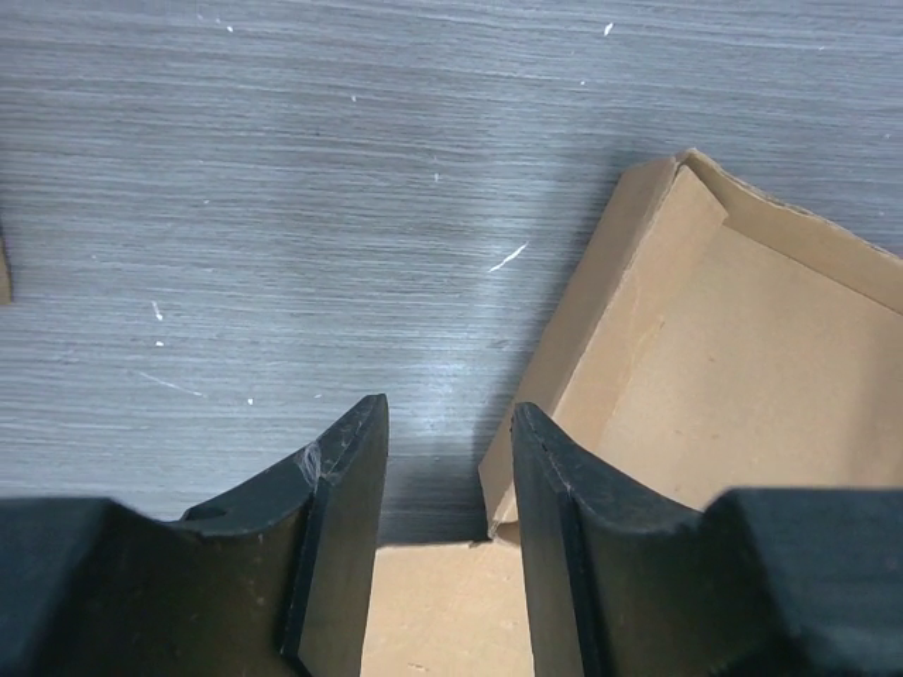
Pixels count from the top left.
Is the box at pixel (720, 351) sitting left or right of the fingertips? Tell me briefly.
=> Easy: right.
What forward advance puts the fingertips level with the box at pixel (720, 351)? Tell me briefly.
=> 111 mm more.
